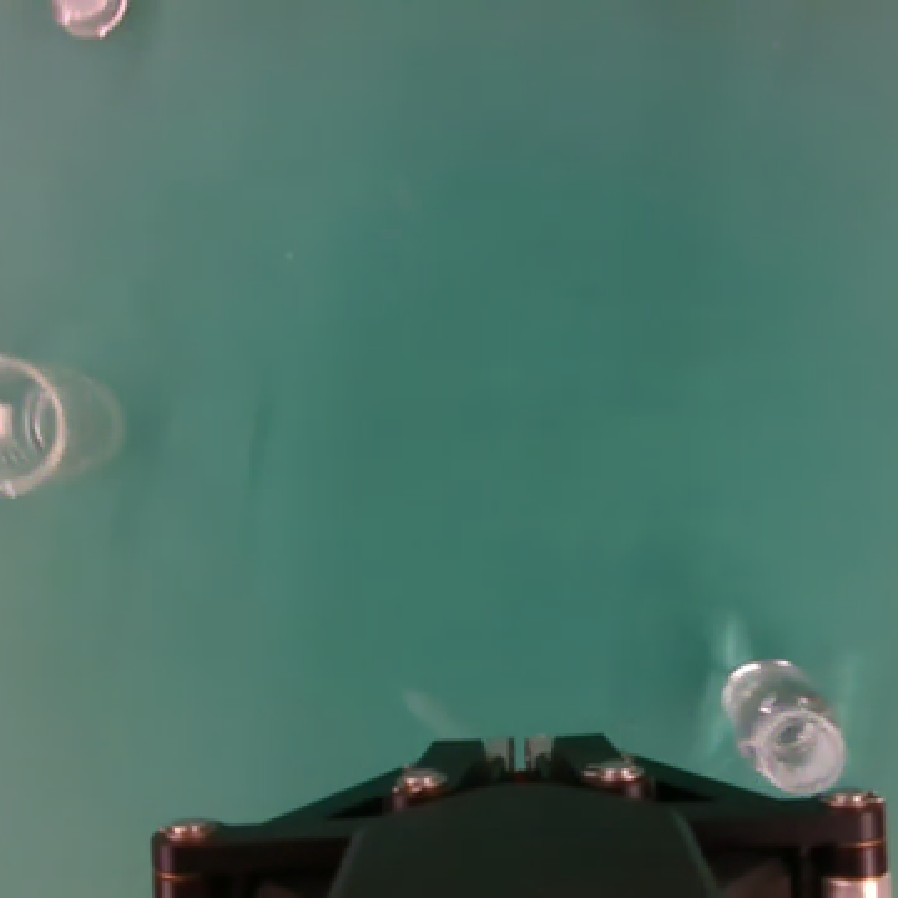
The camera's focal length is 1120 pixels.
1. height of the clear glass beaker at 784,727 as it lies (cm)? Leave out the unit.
7.2
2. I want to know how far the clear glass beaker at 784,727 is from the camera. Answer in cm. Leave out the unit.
48.8
